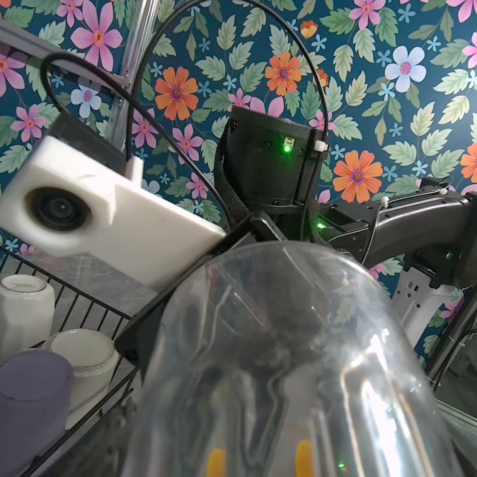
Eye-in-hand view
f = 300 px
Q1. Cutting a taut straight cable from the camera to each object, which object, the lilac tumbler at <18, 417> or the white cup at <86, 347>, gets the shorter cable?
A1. the lilac tumbler

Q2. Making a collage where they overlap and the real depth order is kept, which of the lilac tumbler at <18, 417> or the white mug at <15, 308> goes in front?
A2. the lilac tumbler

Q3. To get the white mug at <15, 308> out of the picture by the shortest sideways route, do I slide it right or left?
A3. left

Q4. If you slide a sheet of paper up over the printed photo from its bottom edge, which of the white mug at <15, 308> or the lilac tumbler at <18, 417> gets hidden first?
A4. the lilac tumbler

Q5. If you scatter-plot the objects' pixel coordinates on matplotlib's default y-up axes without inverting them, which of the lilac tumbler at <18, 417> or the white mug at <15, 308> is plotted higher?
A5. the lilac tumbler

